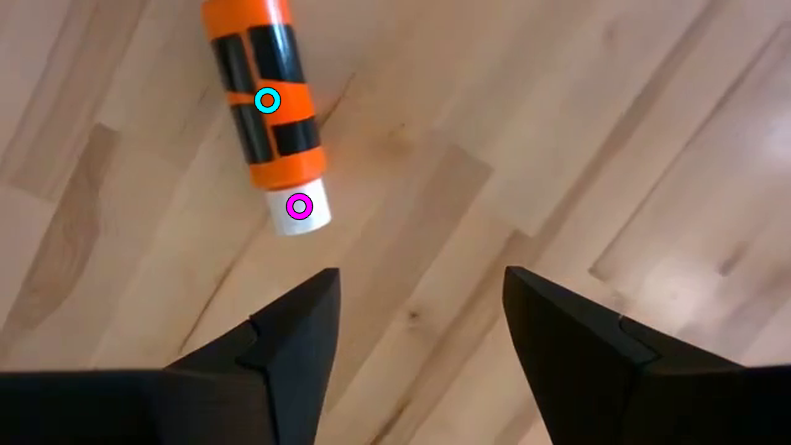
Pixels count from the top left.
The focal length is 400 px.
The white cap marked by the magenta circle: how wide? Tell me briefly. I'd estimate 27 mm.
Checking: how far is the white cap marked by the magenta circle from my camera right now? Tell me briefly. Somewhere near 179 mm.
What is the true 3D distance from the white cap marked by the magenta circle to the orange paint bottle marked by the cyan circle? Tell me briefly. approx 47 mm
